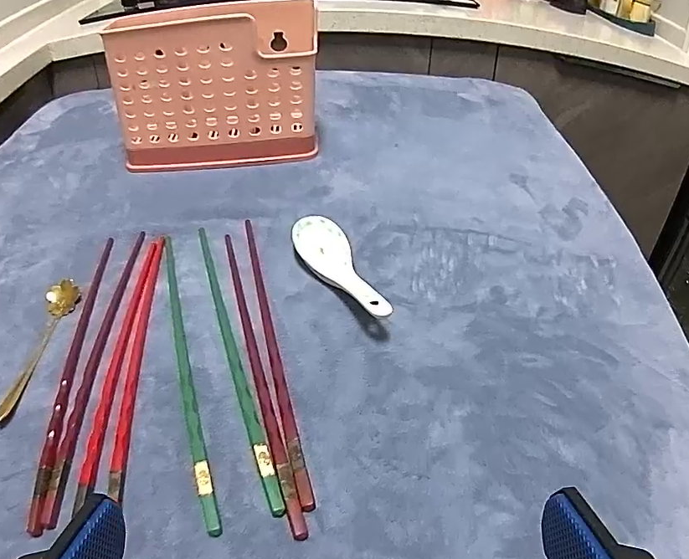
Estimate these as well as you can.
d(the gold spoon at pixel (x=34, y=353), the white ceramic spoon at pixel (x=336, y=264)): 21.5 cm.
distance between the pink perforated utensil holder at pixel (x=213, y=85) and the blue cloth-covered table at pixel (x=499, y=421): 34.8 cm.
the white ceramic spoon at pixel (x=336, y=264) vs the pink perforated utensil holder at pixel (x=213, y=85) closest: The white ceramic spoon.
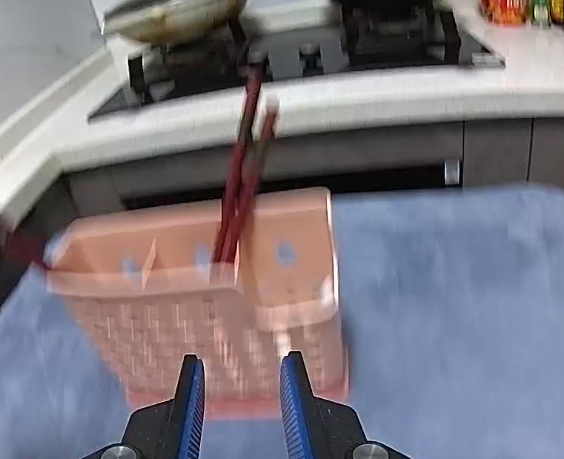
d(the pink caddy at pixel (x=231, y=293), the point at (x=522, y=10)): 100.2 cm.
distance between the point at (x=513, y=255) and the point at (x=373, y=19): 61.0 cm.
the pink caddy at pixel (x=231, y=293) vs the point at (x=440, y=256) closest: The pink caddy at pixel (x=231, y=293).
